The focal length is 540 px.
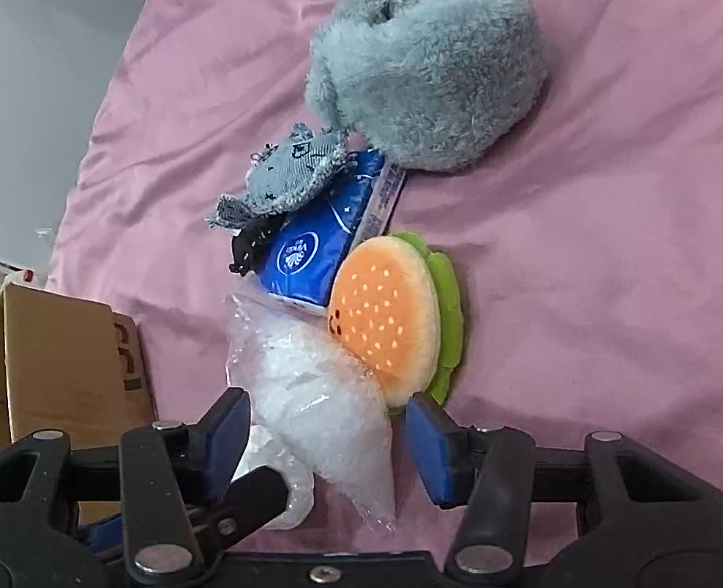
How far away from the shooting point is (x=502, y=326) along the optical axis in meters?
0.176

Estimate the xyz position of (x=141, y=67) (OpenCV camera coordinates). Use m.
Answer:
(-0.197, -0.204, 0.437)

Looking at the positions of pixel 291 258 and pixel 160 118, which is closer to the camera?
pixel 291 258

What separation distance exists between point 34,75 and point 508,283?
1.454 meters

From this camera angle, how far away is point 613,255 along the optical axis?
15.8 centimetres

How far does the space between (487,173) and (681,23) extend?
0.098 m

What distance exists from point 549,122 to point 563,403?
0.101m

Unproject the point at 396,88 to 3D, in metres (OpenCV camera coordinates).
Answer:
(0.013, -0.070, 0.177)

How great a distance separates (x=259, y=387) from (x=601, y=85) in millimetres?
159

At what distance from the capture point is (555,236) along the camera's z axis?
0.172 m

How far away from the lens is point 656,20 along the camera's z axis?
164 millimetres

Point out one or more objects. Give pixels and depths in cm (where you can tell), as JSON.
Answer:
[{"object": "burger plush", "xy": [386, 325], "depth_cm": 17.5}, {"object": "clear plastic bag", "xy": [317, 424]}]

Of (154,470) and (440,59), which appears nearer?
(154,470)

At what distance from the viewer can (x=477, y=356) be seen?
179 mm

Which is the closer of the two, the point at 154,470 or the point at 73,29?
the point at 154,470

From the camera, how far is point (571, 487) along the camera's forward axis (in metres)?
0.089

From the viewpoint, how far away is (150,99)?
0.411m

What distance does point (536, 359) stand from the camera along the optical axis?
0.166 metres
